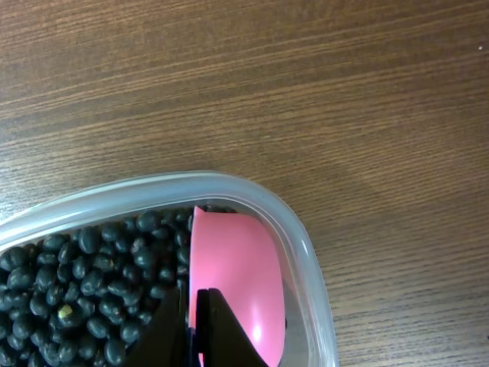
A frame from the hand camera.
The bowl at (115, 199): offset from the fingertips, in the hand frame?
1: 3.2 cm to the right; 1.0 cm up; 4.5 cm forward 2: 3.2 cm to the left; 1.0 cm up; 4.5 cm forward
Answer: 2
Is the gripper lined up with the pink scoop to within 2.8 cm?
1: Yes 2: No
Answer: 1
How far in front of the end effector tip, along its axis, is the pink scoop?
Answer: 3.4 cm.
